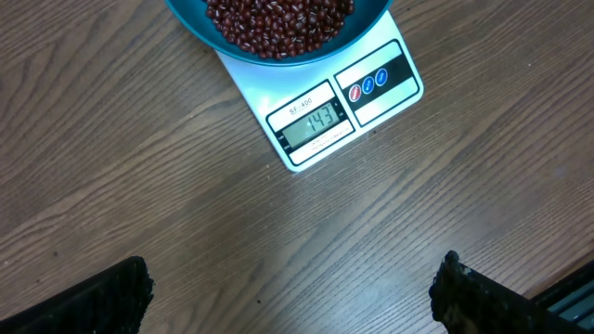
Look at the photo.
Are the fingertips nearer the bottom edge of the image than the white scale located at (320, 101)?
yes
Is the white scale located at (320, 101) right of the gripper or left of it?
right
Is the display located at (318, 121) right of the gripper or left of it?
right
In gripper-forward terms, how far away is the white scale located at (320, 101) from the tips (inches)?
8.2 in
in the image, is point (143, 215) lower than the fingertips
no
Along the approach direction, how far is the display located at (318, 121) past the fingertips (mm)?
205 mm
